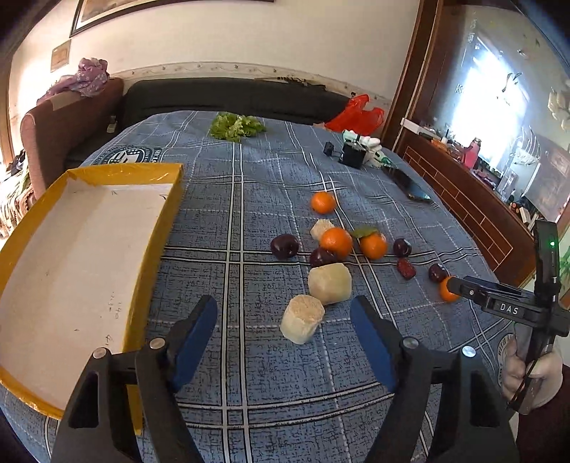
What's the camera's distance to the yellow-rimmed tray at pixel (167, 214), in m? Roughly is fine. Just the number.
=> 0.21
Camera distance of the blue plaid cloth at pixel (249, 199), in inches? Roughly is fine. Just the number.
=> 12
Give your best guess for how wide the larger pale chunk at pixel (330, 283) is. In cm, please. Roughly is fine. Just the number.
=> 4
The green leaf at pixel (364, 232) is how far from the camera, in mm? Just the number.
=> 255
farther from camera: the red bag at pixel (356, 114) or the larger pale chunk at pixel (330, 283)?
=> red bag
